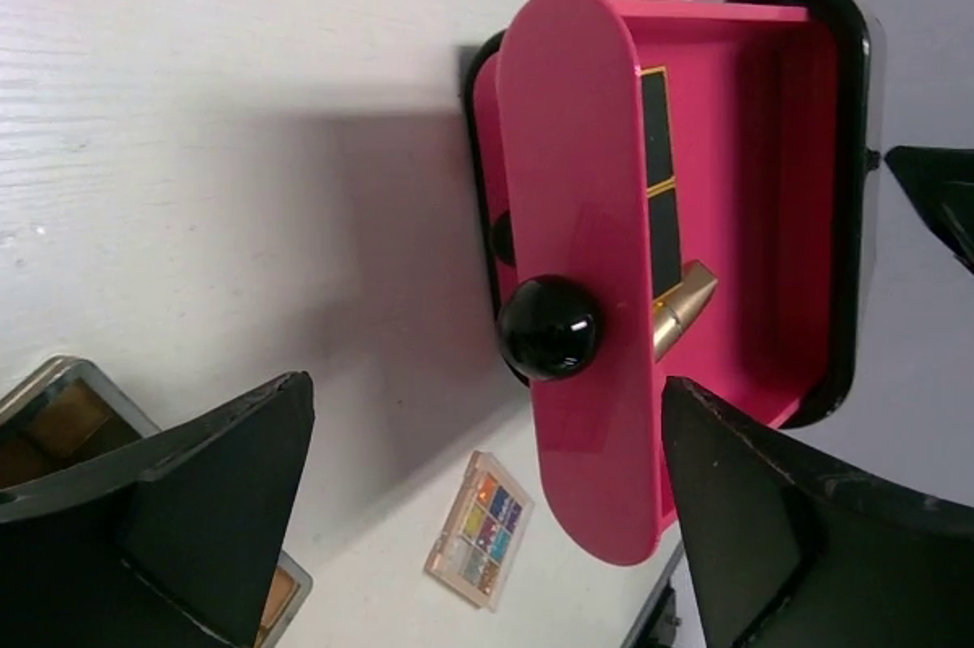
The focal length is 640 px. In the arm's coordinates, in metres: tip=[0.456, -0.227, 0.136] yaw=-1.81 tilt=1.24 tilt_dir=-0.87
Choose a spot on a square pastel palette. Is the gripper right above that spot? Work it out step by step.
Square pastel palette: at (477, 545)
Where the gripper would land: (185, 364)
Offset right in the image ≈ 0.174 m
Offset up in the image ≈ -0.116 m
Image right, in the arm's axes = (cos(yaw), sin(yaw)) = (cos(-1.81), sin(-1.81)) = (-0.237, -0.972)
Image up, in the arm's axes = (-sin(yaw), cos(yaw)) = (0.972, -0.237)
Move = offset right × image right + offset up × image up = 0.174 × (-0.237, -0.972) + (-0.116) × (0.972, -0.237) = (-0.154, -0.142) m
New position = tip + move = (0.456, -0.227) + (-0.154, -0.142) = (0.302, -0.369) m
Distance to move = √((-0.154)² + (-0.142)²) = 0.209 m
Lined up (within 0.02 m)? 0.209 ≥ 0.02, so no
